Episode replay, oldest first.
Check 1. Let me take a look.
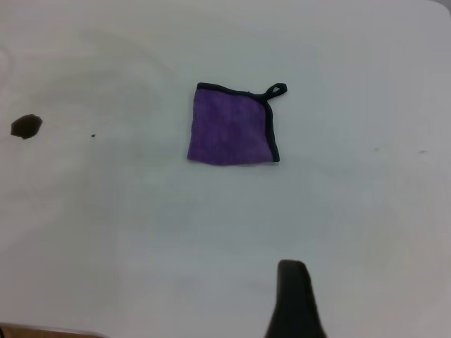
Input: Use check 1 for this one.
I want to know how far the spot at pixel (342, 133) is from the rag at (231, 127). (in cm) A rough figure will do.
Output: around 15 cm
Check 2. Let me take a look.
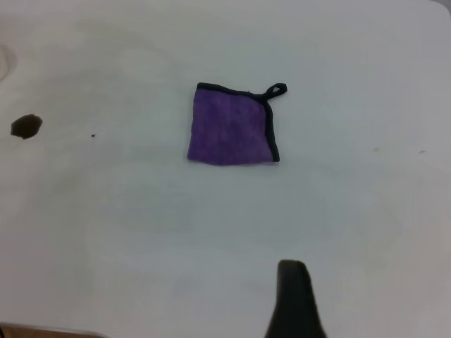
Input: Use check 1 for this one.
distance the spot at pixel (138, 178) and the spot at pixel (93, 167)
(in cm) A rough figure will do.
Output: around 6 cm
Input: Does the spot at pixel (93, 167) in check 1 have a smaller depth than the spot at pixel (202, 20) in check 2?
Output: yes
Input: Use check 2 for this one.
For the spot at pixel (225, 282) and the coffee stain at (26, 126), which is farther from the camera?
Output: the coffee stain at (26, 126)
